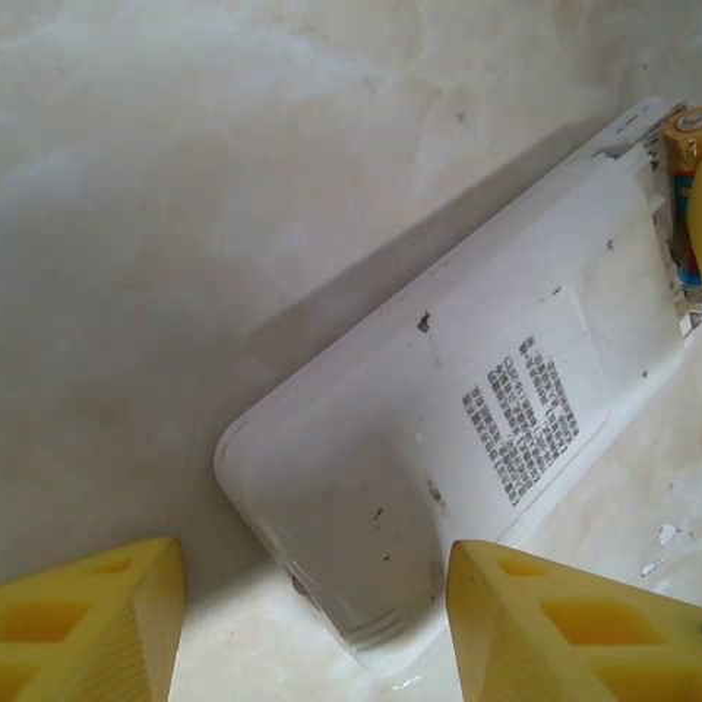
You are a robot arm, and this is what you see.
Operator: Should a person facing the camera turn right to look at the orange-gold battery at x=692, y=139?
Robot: no
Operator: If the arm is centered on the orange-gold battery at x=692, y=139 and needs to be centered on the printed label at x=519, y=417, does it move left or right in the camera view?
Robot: left
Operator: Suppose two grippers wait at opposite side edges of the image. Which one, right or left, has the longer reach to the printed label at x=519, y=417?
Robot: left
